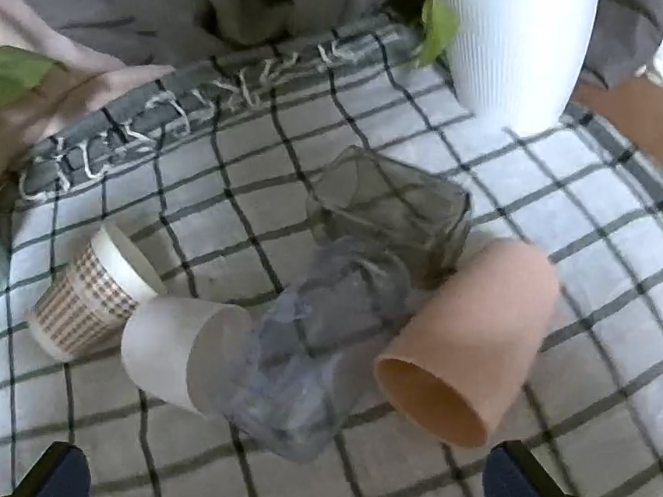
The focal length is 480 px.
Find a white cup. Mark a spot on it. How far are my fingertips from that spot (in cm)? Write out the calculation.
Where the fingertips would meet: pixel (289, 438), depth ≈ 12.9 cm
White cup: pixel (185, 357), depth ≈ 25.2 cm
Forward = object depth - fingertip depth = 25.2 - 12.9 = 12.3 cm
Right of the fingertips ≈ -5.4 cm
Down from the fingertips ≈ -0.9 cm
Total distance = √(forward² + right² + down²) = √(12.3² + (-5.4)² + (-0.9)²) = 13.5 cm
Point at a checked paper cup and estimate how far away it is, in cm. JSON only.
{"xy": [92, 294], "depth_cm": 30.8}
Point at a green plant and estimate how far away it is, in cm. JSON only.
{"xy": [513, 29], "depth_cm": 27.3}
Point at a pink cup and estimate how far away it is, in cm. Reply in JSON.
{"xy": [474, 349], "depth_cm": 21.1}
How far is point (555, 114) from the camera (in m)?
0.348
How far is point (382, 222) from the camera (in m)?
0.281
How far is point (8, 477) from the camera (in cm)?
30.6
